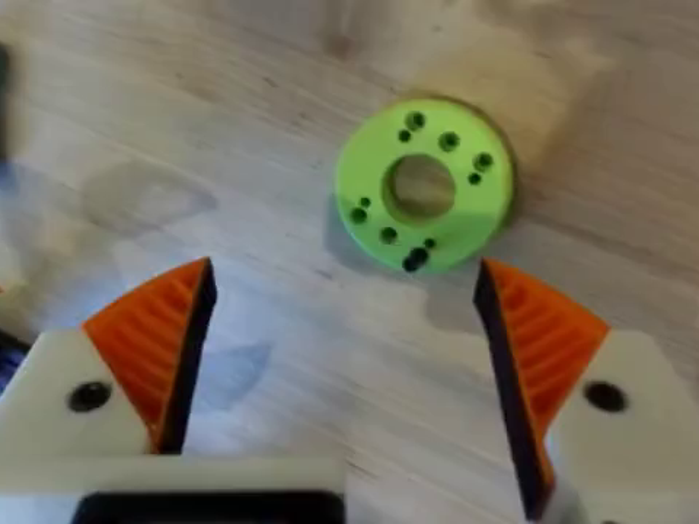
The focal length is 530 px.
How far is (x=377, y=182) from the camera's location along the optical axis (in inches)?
10.67

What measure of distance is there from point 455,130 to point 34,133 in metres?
0.289

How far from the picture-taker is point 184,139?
0.322 meters

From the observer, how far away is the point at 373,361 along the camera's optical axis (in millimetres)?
329

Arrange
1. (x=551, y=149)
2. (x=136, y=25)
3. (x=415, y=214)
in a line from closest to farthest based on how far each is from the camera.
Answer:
(x=551, y=149) < (x=415, y=214) < (x=136, y=25)

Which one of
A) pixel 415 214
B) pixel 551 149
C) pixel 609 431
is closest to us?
pixel 609 431

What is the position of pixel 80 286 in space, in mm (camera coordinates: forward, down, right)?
(388, 18, -198)

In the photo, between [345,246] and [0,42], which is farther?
[0,42]

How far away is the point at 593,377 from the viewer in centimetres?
12.6

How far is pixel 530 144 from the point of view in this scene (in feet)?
0.854

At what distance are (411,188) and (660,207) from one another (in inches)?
4.63

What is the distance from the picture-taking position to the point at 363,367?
33.2 centimetres

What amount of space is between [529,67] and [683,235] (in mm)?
107

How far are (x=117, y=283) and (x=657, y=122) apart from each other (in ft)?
1.119

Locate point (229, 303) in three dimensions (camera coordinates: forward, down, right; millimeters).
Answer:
(350, 27, -79)

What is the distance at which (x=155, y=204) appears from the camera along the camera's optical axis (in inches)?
13.55

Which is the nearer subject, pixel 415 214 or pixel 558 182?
pixel 558 182

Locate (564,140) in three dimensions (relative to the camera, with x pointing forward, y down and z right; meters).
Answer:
(0.255, -0.058, 0.102)

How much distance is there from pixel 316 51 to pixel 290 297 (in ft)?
0.476

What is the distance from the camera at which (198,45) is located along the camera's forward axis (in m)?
0.301

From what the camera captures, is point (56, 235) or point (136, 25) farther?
point (56, 235)

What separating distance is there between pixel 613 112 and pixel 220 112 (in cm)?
20.7

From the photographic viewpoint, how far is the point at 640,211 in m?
0.255
